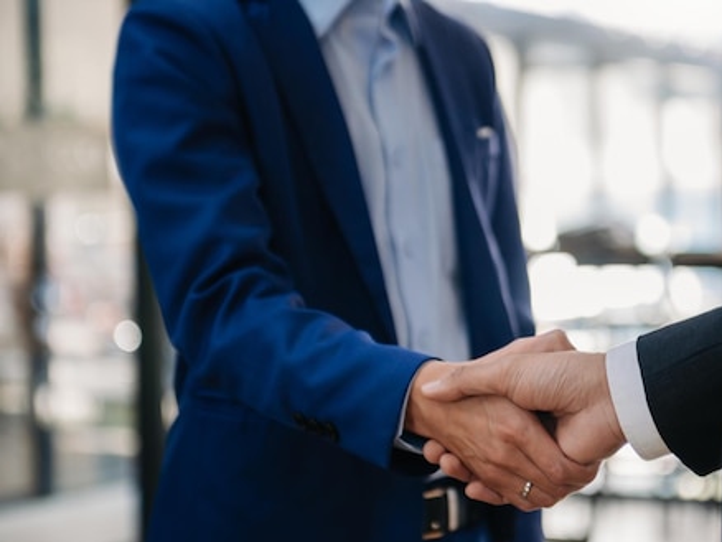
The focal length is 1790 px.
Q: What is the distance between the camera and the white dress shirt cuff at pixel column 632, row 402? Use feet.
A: 4.5
